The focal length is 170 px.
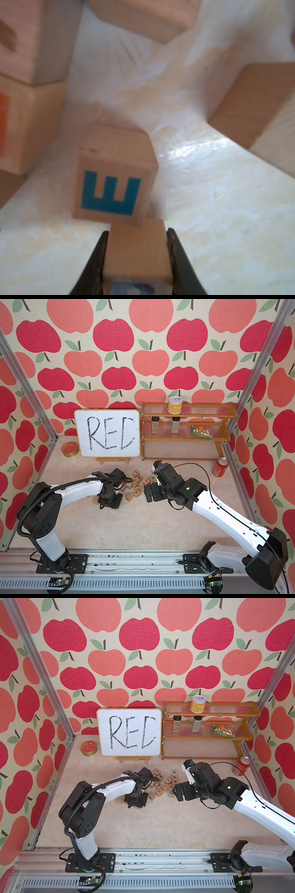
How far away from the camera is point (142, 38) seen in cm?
6.6

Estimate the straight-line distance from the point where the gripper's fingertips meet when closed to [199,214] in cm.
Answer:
4.3

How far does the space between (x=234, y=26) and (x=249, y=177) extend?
73 millimetres

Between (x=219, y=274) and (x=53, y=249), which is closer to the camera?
(x=53, y=249)

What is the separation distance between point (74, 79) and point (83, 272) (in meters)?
0.075

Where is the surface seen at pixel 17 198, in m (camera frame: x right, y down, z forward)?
(-0.075, 0.027, 0.089)

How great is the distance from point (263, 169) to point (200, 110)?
0.170 feet

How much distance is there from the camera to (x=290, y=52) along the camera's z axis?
7.4cm

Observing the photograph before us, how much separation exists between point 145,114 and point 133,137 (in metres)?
0.013

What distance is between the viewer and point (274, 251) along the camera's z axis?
13.0 cm

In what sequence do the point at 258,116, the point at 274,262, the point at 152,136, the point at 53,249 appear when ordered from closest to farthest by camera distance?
the point at 258,116, the point at 152,136, the point at 53,249, the point at 274,262

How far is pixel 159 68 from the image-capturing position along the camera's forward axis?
7.1 cm

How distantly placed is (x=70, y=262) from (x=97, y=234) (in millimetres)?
33

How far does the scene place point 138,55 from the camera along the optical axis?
0.068m

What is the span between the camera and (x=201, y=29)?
6.7cm

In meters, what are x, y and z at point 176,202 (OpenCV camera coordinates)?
(0.017, 0.031, 0.102)

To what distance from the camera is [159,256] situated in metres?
0.076

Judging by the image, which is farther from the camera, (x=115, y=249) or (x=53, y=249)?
(x=53, y=249)

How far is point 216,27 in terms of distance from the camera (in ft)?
0.222

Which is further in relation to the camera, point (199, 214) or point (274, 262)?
point (274, 262)

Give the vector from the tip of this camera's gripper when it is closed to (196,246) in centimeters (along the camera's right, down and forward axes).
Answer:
(4.2, 1.6, 2.4)

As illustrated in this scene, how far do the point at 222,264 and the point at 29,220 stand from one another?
0.457ft

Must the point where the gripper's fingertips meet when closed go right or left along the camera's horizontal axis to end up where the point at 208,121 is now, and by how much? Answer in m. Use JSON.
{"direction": "right", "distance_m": 0.038}

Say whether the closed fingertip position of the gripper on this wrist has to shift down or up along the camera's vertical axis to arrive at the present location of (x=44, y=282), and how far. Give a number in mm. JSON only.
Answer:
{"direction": "down", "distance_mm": 47}

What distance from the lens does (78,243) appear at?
108mm

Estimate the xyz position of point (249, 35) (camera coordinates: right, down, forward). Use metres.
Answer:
(0.041, -0.043, 0.070)

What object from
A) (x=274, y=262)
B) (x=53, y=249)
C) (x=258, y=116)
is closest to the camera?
(x=258, y=116)
